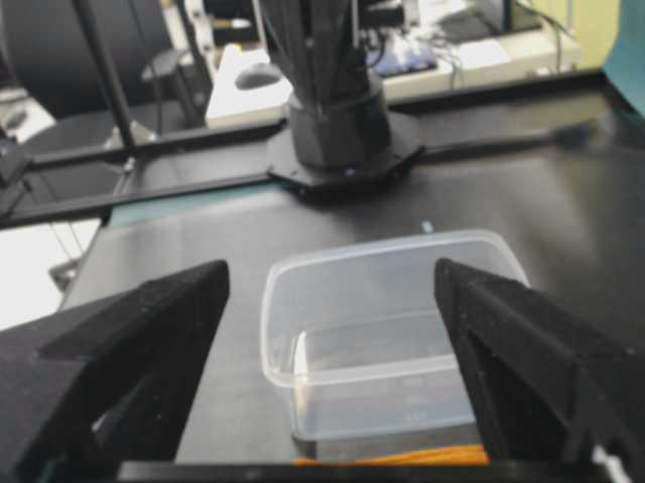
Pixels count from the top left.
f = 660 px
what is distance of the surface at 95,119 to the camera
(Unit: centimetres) 171.5 centimetres
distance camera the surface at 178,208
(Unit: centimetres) 75.6 centimetres
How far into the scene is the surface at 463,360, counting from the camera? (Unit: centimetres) 13.5 centimetres
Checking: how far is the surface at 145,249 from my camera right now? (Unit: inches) 27.6 inches
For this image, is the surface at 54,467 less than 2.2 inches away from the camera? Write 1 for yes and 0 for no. 0
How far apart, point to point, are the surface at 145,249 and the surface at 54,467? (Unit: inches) 25.2 inches
